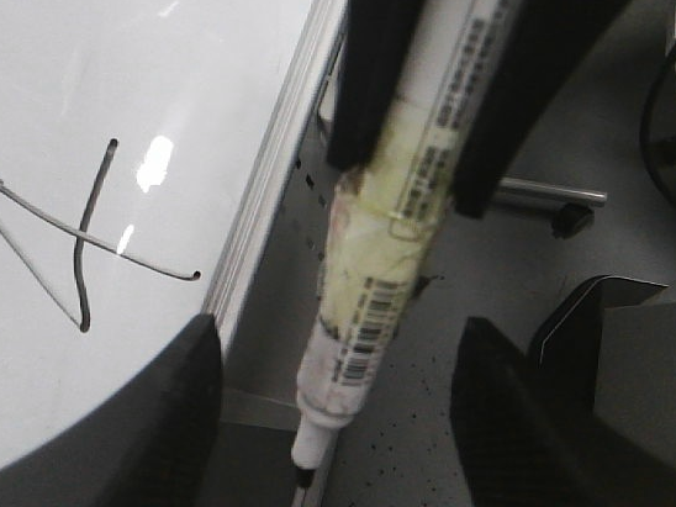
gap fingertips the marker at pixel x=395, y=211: 0.040 m
